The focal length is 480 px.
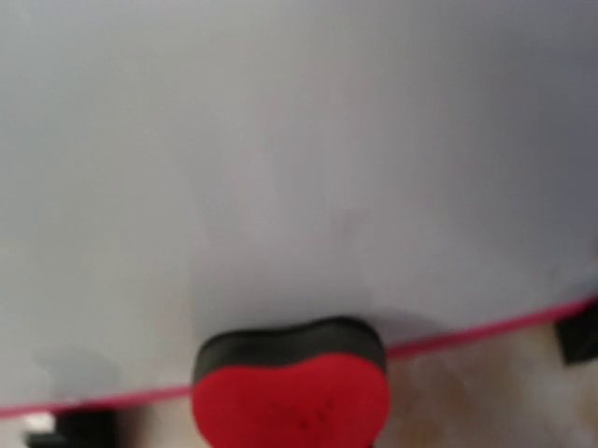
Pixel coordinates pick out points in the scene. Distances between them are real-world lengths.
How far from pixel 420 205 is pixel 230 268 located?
36 mm

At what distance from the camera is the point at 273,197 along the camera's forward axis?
78 mm

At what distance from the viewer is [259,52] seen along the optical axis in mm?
62

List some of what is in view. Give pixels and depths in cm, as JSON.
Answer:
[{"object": "red eraser", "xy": [292, 396], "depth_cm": 8.0}]

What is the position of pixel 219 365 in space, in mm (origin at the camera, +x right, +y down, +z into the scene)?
(-13, 25, 82)

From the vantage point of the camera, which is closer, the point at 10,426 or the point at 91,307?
the point at 91,307

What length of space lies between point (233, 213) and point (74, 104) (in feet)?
0.101

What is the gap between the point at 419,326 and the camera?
104 millimetres

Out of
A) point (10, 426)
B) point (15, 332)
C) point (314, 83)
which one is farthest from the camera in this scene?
point (10, 426)

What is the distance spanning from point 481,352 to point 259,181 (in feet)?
0.316

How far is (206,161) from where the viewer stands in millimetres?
73

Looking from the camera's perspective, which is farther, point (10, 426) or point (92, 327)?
point (10, 426)

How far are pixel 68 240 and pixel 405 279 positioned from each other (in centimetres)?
6.4

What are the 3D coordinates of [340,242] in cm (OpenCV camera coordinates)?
(0.8, 0.3, 8.6)

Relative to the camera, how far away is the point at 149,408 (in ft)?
0.439

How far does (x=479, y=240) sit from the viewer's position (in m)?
0.089

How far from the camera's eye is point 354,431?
80 mm

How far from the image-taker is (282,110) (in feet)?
0.226
